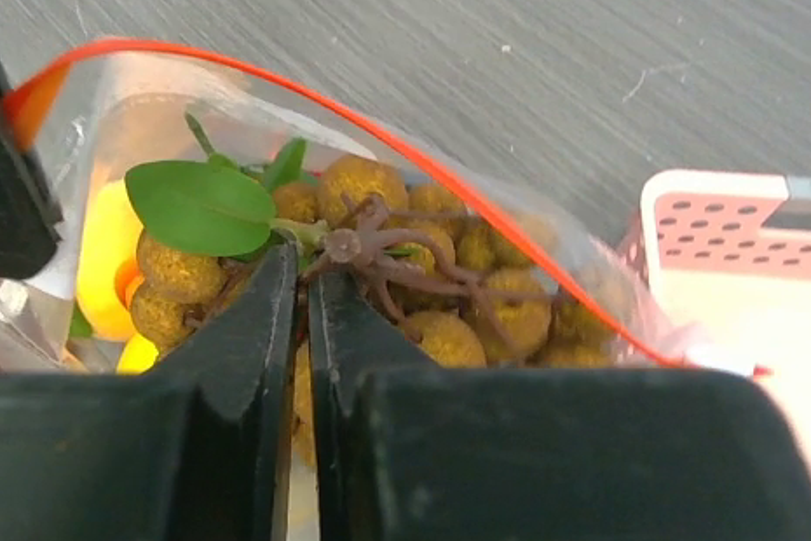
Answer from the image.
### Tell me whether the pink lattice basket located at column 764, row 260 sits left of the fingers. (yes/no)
No

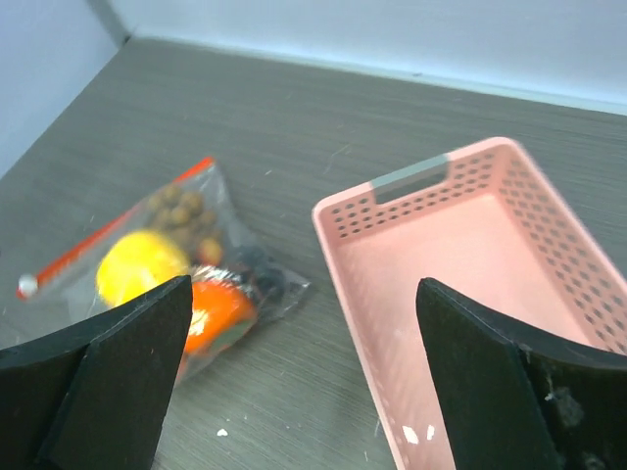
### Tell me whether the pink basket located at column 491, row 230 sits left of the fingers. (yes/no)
No

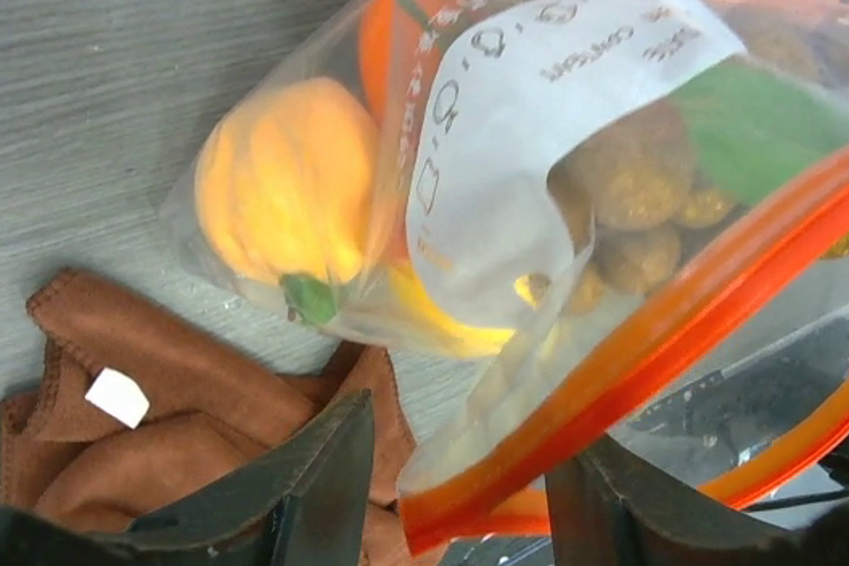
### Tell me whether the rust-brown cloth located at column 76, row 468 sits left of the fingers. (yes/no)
Yes

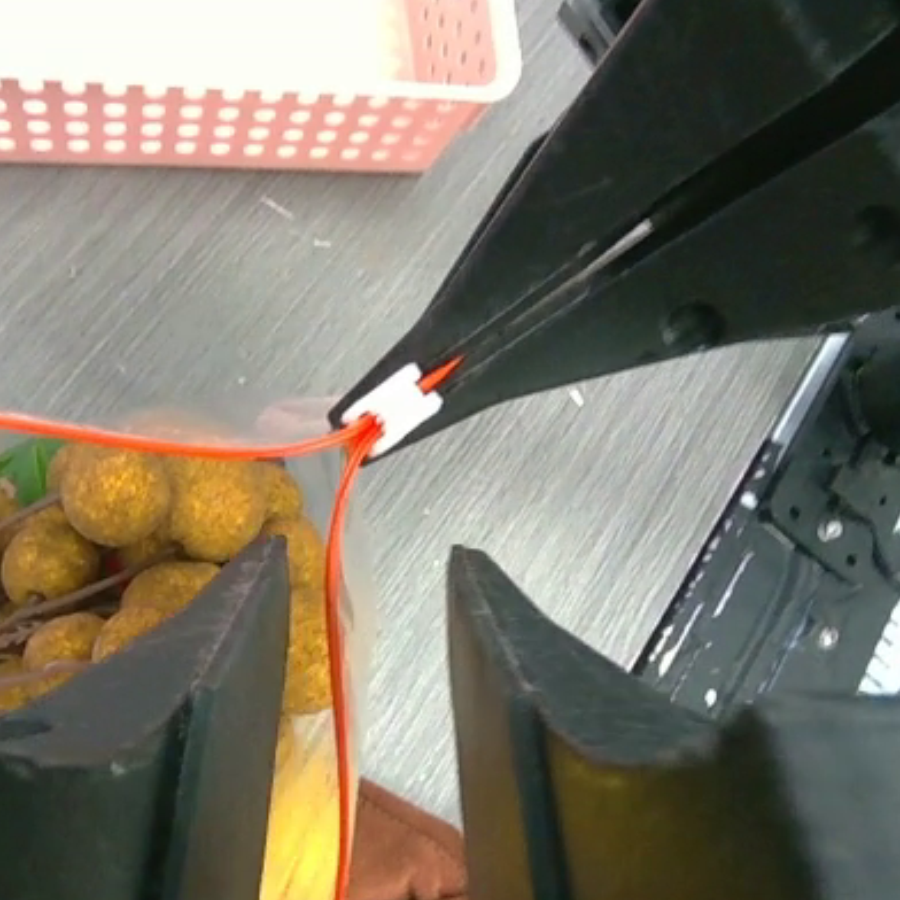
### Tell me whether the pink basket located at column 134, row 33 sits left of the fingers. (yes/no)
Yes

